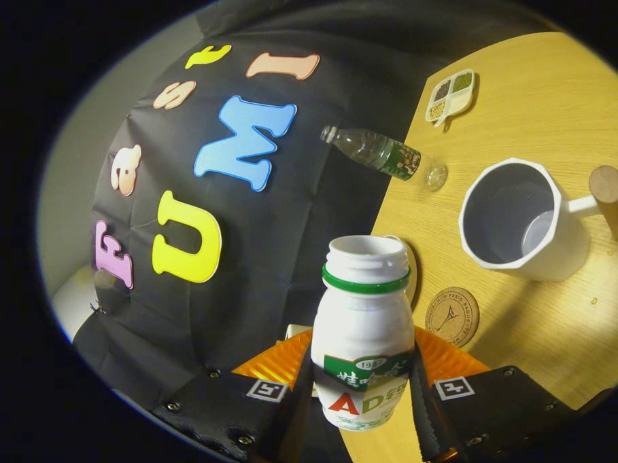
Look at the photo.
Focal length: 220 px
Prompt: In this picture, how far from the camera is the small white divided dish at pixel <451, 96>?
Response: 32.2 centimeters

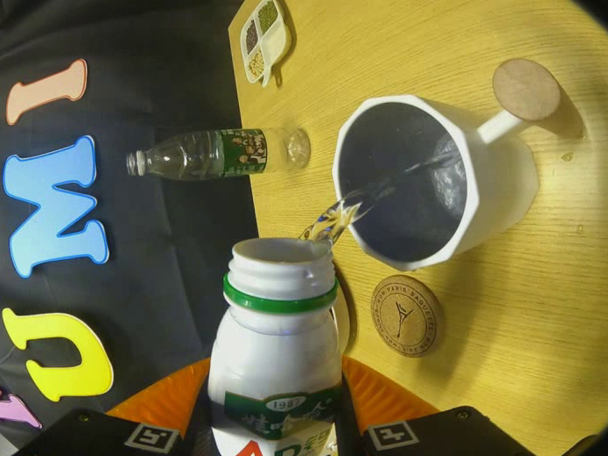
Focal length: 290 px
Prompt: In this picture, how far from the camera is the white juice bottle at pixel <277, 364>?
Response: 8.8 centimeters

